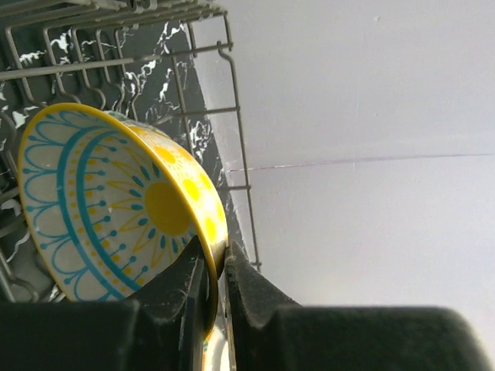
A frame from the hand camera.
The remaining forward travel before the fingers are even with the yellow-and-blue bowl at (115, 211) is 3.4 cm.
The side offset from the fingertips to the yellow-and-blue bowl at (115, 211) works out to 5.6 cm to the left.
